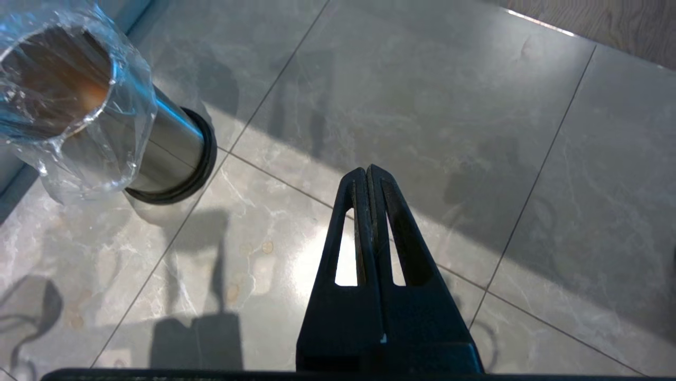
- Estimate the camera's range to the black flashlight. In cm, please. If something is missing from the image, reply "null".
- null
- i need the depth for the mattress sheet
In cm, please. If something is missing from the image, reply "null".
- null
